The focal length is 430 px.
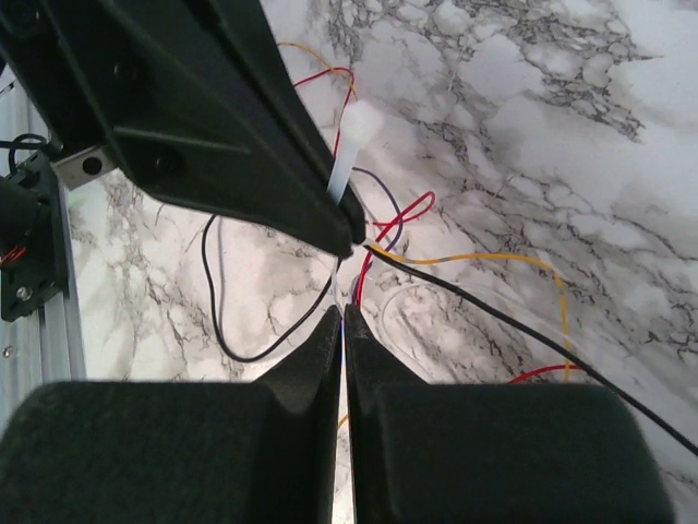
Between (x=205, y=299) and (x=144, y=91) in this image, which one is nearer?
(x=144, y=91)

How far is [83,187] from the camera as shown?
0.411 metres

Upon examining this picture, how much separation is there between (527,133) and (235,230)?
0.673 feet

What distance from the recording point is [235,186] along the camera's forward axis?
0.409ft

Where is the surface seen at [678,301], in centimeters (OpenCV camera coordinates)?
(14.8, 1.7, 19.1)

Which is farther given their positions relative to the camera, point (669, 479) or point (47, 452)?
point (669, 479)

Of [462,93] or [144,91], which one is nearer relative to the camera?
[144,91]

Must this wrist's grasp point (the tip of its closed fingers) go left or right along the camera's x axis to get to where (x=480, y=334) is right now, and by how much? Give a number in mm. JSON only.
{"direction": "right", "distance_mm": 72}

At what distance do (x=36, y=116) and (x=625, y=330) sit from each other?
634 millimetres

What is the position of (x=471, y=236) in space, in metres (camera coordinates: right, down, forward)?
(0.068, -0.016, 0.241)

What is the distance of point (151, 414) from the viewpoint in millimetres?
32

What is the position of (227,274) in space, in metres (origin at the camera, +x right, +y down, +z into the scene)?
(-0.086, 0.007, 0.298)

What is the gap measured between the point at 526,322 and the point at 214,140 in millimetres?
170

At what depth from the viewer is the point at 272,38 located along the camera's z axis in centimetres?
10.9

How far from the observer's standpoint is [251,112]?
0.102m

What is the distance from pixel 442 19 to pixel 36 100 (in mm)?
283

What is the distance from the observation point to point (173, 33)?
3.80 inches

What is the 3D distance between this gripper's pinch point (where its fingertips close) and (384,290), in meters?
0.103

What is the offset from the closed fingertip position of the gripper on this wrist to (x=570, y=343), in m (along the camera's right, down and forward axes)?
(0.110, 0.019, 0.052)

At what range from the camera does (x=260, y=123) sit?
102 millimetres

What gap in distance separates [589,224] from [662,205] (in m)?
0.034

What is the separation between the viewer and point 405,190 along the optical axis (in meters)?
0.269

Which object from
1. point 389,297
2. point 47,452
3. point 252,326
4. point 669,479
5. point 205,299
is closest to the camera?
point 47,452

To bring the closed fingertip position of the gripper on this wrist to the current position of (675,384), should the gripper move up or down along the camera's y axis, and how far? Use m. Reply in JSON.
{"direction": "down", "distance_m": 0.033}

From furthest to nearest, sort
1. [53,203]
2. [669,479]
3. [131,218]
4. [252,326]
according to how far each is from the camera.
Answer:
[53,203] > [131,218] > [252,326] > [669,479]

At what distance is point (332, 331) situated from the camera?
0.117 m
